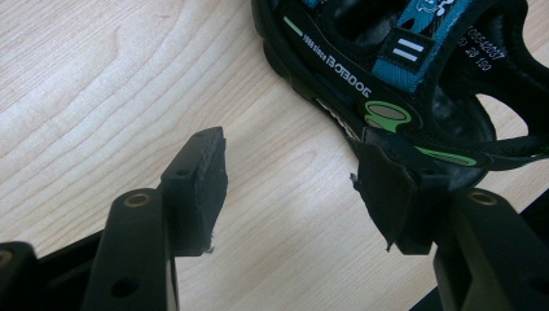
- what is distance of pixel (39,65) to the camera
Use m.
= 0.162
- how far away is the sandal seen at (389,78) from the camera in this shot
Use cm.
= 11.2
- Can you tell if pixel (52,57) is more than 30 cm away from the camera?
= no
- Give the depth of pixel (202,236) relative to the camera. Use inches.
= 3.2
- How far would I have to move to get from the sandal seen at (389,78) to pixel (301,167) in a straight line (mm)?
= 82
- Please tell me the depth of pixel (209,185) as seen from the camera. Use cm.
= 8.7
